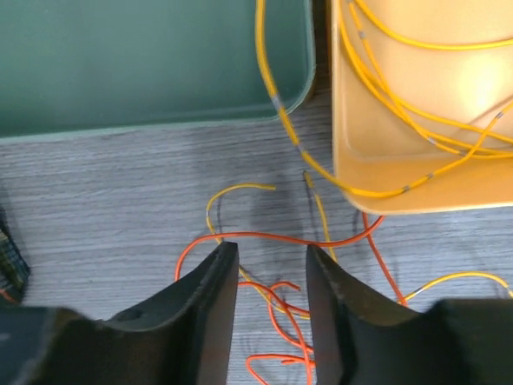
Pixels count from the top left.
Can you confirm whether the gripper is to the right of the yellow tray seen at (465, 86)?
no
Which way should the gripper move sideways to line up with the green tray seen at (110, 65), left or right?
left
Would the fingertips undershoot the yellow tray seen at (465, 86) if the gripper advanced 89 mm?
no
